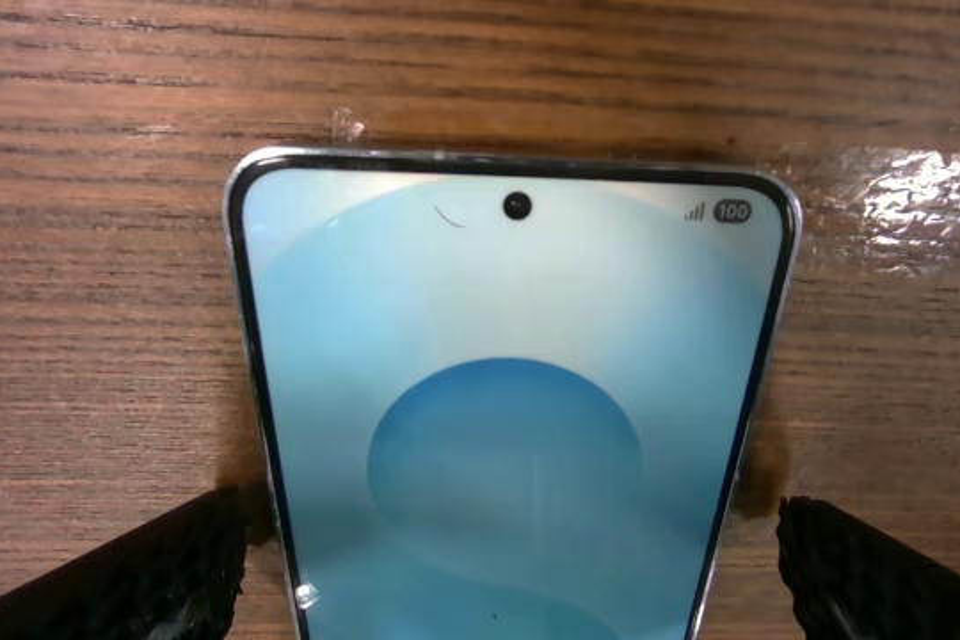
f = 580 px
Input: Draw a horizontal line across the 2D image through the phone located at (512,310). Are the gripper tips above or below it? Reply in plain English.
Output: The gripper tips appear below the phone located at (512,310) in the 2D image.
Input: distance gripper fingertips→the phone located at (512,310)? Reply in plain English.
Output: The straight-line distance between the gripper tips and the phone located at (512,310) is 3.9 centimetres.
